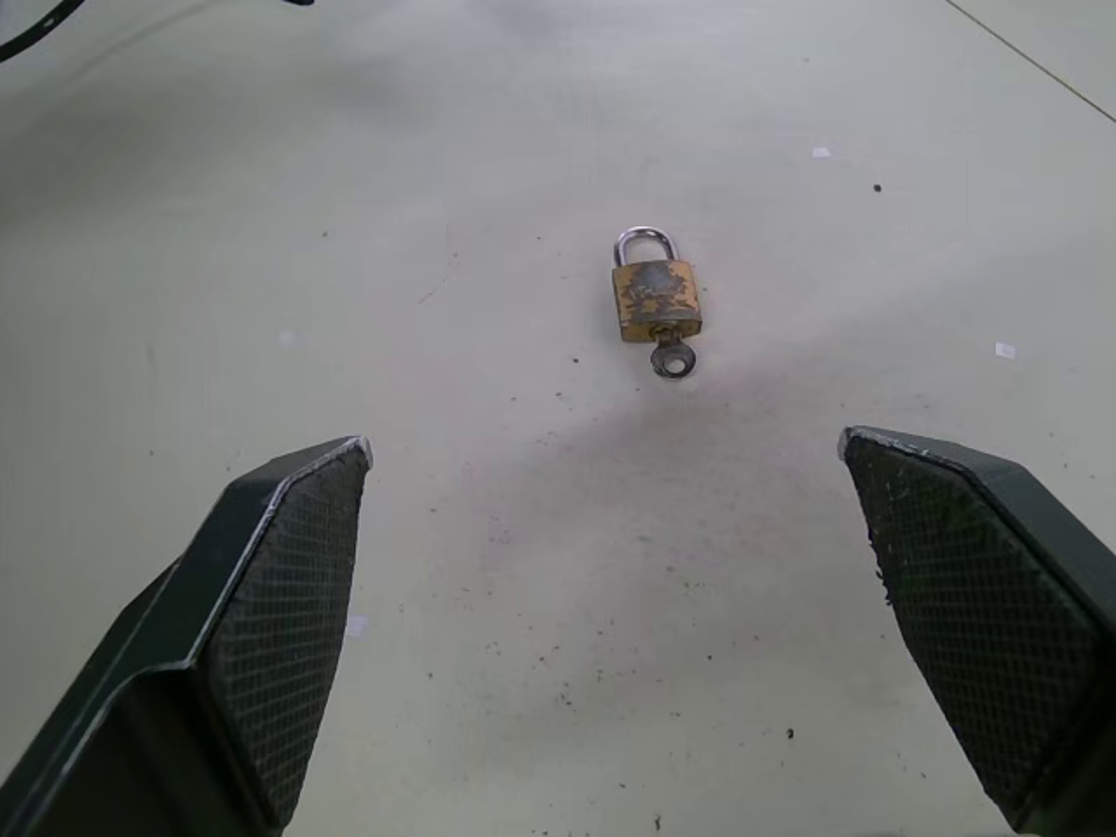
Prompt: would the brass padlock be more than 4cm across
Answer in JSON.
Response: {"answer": false}

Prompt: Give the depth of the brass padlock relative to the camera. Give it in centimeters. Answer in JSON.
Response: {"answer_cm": 20}

